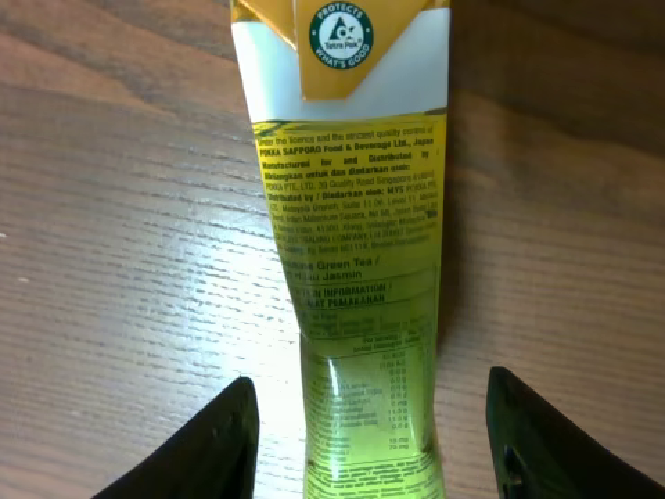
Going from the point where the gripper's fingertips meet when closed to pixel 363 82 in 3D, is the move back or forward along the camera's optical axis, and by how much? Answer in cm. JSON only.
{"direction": "back", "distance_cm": 2.0}

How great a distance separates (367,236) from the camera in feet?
0.276

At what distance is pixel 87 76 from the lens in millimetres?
142

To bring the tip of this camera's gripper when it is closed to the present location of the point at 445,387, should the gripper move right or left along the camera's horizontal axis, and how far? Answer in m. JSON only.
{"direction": "right", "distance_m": 0.036}

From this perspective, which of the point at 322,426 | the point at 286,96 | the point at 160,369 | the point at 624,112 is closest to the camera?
the point at 286,96

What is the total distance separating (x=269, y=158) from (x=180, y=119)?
77mm

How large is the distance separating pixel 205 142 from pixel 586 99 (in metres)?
0.117

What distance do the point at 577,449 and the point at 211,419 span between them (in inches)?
2.20

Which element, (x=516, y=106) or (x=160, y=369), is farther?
(x=160, y=369)

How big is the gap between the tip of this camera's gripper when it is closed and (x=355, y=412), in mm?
5

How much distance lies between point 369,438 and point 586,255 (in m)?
0.095

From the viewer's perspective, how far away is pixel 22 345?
0.179m

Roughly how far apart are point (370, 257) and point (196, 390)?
0.397 ft

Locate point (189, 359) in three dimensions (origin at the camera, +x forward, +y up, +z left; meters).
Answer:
(0.172, -0.041, 0.053)

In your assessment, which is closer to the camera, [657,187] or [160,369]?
[657,187]

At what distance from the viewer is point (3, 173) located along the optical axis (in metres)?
0.156

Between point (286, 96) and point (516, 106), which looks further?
point (516, 106)

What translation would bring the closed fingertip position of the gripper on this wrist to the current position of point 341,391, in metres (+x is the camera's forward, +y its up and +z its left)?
(0.002, 0.004, 0.004)

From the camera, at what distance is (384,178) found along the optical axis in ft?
0.265

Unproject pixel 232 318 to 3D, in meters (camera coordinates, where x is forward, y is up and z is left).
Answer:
(0.164, -0.025, 0.036)

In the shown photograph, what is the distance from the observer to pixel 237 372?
17.2cm

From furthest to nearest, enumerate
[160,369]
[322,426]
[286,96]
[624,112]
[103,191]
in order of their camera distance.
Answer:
[160,369] → [103,191] → [624,112] → [322,426] → [286,96]

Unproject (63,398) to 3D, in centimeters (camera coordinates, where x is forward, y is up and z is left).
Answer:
(18.5, -5.9, 10.7)

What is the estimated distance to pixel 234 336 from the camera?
16.7cm

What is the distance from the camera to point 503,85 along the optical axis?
0.422 feet

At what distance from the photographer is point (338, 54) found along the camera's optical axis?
2.89 inches
